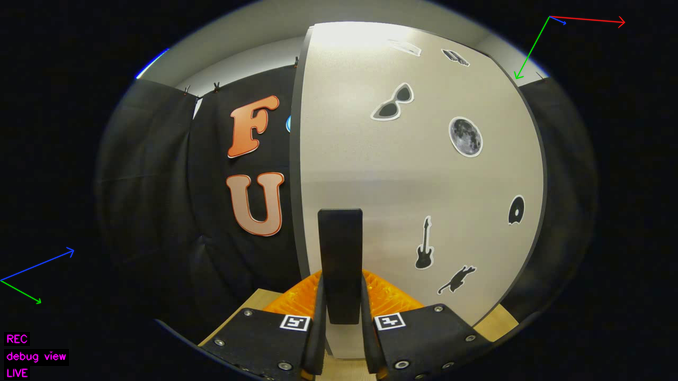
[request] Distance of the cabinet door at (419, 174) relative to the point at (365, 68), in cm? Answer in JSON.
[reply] {"estimate_cm": 15.1}
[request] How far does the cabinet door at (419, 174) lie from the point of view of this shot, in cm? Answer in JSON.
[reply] {"estimate_cm": 15.0}
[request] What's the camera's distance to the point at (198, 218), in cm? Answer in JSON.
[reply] {"estimate_cm": 63.7}
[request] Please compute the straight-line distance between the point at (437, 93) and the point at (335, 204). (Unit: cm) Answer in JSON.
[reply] {"estimate_cm": 18.3}
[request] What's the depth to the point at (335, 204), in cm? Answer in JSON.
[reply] {"estimate_cm": 16.1}
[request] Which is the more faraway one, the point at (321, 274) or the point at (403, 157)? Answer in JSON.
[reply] {"estimate": "point at (403, 157)"}
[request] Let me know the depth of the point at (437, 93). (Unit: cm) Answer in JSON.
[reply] {"estimate_cm": 13.5}
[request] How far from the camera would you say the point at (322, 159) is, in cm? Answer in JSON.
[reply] {"estimate_cm": 15.8}
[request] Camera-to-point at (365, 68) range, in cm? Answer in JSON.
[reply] {"estimate_cm": 14.1}
